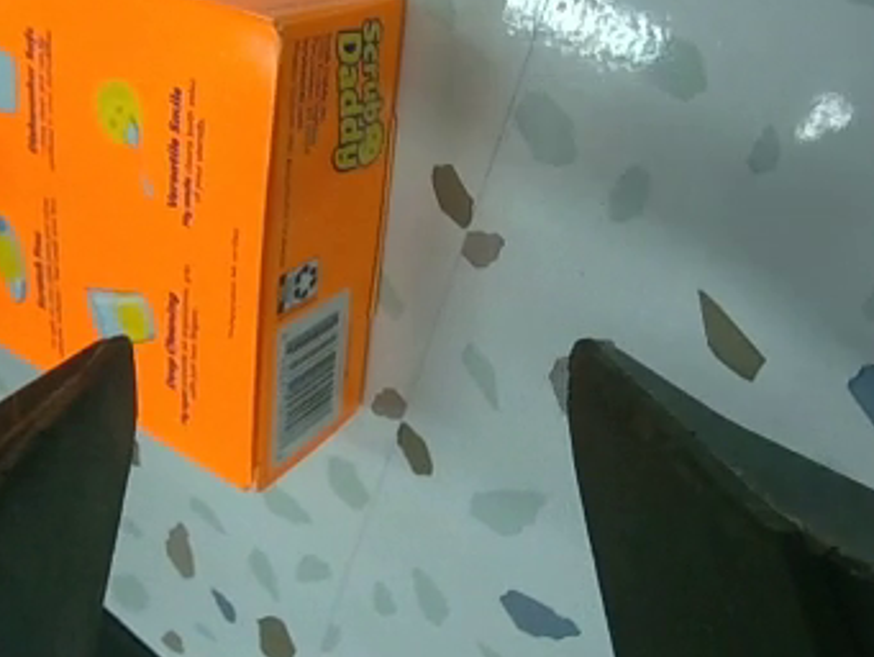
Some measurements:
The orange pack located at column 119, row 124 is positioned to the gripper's left.
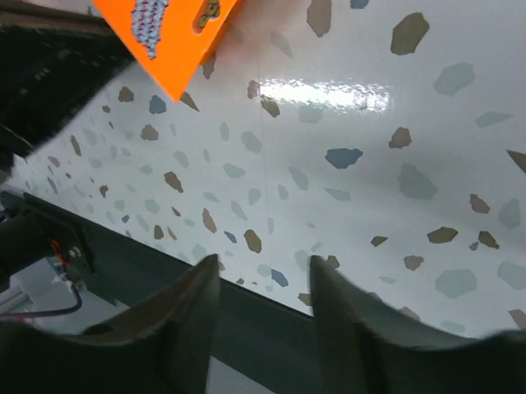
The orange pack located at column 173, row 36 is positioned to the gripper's left.
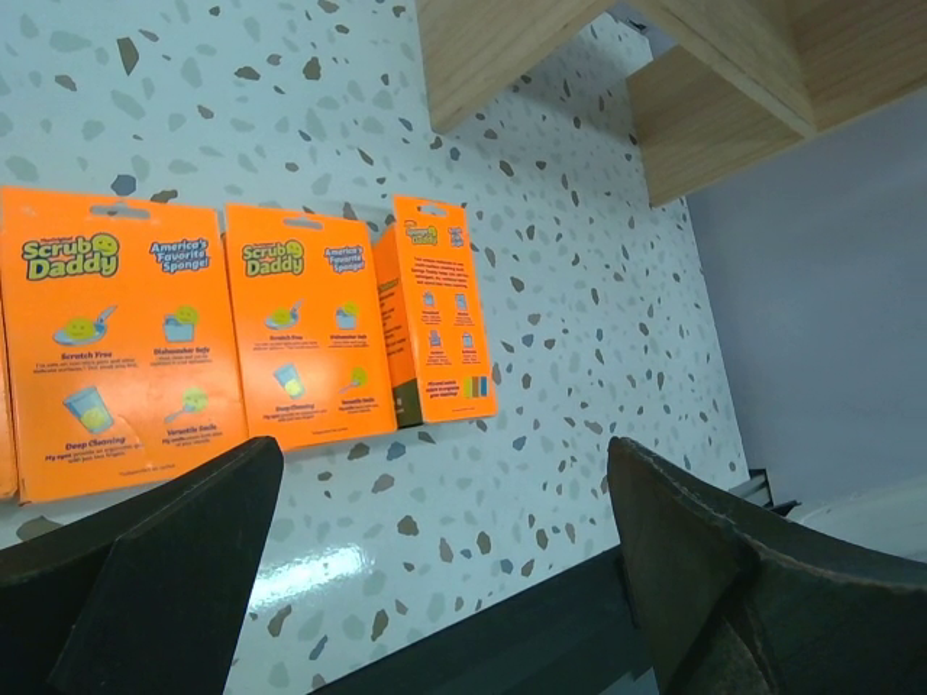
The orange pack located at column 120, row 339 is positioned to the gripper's left.
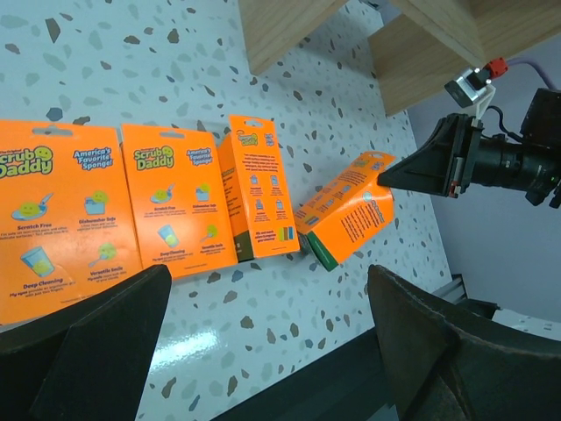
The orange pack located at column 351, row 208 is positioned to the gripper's right.
